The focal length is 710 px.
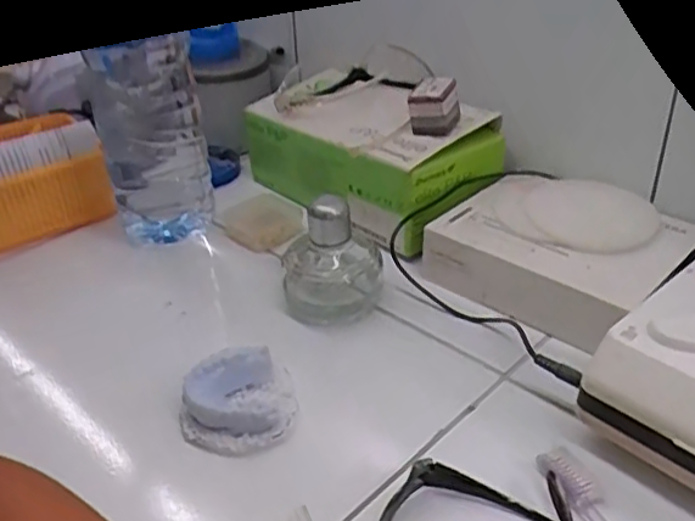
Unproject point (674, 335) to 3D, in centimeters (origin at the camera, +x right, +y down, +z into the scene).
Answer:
(18.1, 4.1, 39.1)

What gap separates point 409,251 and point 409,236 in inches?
0.56

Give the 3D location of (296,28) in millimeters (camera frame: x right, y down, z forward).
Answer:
(-54, -245, 746)

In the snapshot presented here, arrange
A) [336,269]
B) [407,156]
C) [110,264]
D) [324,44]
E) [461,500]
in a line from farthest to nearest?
[324,44] > [110,264] > [407,156] > [336,269] > [461,500]

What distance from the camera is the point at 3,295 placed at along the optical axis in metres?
0.599

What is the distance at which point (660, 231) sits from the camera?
513 mm

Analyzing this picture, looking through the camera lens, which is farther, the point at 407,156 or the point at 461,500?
the point at 407,156

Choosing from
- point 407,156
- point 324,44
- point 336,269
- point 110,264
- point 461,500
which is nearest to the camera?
point 461,500

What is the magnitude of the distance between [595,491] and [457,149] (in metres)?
0.292

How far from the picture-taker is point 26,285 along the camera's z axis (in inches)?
23.99

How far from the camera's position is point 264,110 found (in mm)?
694

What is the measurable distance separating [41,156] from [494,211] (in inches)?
15.59

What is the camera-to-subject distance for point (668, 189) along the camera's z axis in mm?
543

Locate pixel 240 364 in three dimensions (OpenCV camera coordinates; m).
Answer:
(-0.068, 0.066, 0.449)

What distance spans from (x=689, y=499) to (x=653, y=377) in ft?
0.224

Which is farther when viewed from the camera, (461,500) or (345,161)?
(345,161)

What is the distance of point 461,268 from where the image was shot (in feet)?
1.725

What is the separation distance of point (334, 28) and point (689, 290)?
44.8cm

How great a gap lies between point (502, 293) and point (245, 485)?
47.2cm

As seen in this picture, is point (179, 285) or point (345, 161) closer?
point (345, 161)

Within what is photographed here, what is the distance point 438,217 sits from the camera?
21.57 inches

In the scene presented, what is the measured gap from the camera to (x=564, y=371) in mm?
423

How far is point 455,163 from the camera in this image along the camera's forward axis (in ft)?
1.861
